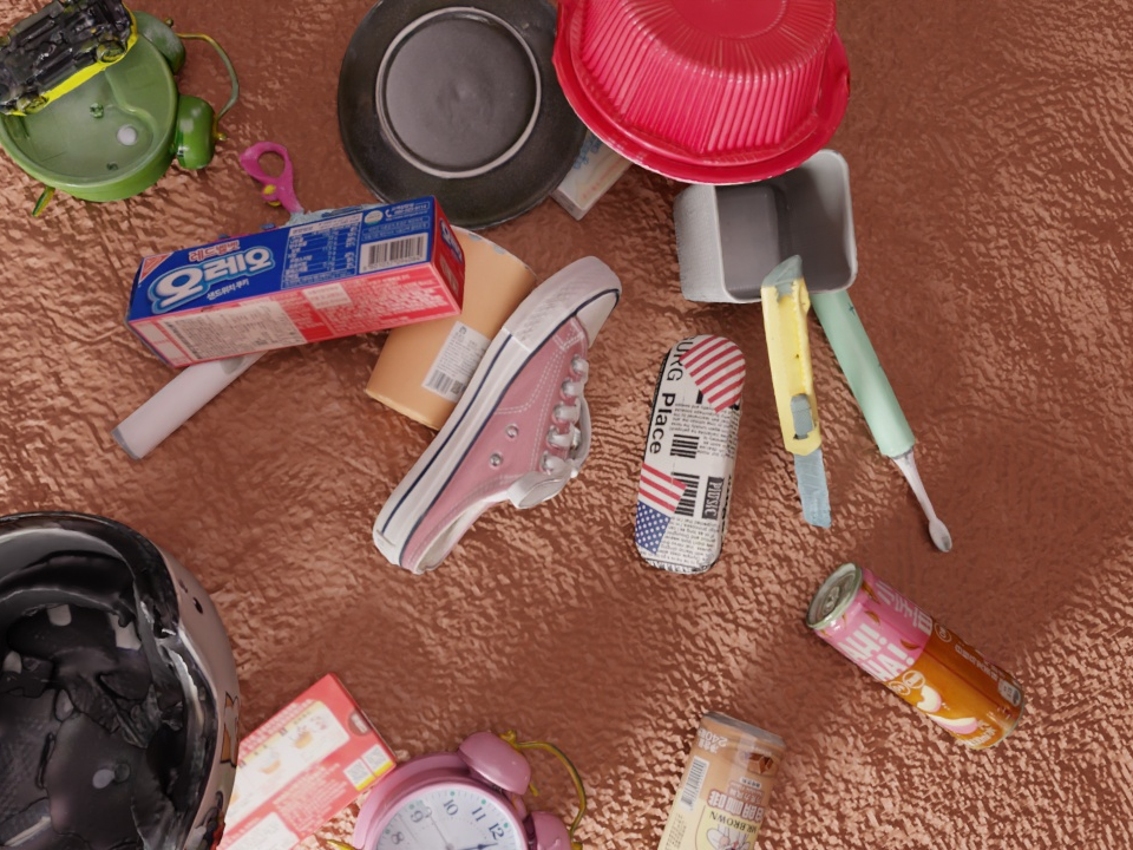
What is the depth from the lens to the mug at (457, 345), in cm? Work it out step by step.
Edges: (501, 247), (400, 414)
True span across the line of sight ≈ 13.0 cm
Apparent span = √((501 − 400)² + (414 − 247)²) = 195 px
Focal length ≈ 1080 px
Distance from the camera = focal length × true span / apparent span = 1080 × 13.0 / 195 = 72.0 cm
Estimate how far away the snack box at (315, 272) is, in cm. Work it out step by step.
Edges: (126, 313), (462, 252)
True span across the line of sight ≈ 21.4 cm
Apparent span = √((462 − 126)² + (313 − 252)²) = 341 px
Distance from the camera = focal length × true span / apparent span = 1080 × 21.4 / 341 = 67.8 cm
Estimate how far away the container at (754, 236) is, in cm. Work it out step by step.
Edges: (673, 223), (854, 223)
True span across the line of sight ≈ 12.2 cm
Apparent span = 854 − 673 = 181 px
Distance from the camera = focal length × true span / apparent span = 1080 × 12.2 / 181 = 72.8 cm
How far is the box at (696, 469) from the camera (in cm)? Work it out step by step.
Edges: (707, 335), (672, 571)
True span across the line of sight ≈ 16.1 cm
Apparent span = √((707 − 672)² + (571 − 335)²) = 239 px
Distance from the camera = focal length × true span / apparent span = 1080 × 16.1 / 239 = 72.8 cm
